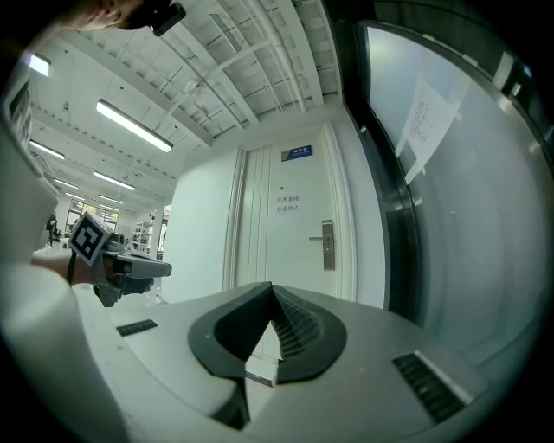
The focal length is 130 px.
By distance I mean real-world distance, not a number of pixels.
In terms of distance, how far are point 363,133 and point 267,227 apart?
113.6cm

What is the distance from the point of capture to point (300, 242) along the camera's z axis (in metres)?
0.949

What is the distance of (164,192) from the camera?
326.7cm

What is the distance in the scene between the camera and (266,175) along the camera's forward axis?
1.243 m

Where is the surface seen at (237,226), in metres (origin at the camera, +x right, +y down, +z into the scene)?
(-0.364, 0.054, 1.189)

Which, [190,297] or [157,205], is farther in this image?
[157,205]

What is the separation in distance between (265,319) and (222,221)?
128.6 cm

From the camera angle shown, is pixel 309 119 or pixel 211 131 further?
pixel 211 131

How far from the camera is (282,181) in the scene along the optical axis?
3.774ft

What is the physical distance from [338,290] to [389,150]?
101.6 cm

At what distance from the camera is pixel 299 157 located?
3.759 ft

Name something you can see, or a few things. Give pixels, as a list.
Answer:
- white ribbed ceiling (226, 69)

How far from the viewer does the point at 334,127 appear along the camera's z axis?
1045mm

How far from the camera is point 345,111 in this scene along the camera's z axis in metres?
1.048

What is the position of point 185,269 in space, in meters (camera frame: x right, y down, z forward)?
(-1.092, 0.590, 1.332)

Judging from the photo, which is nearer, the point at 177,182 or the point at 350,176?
the point at 350,176

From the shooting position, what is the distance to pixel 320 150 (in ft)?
3.529

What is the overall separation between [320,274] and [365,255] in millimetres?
323
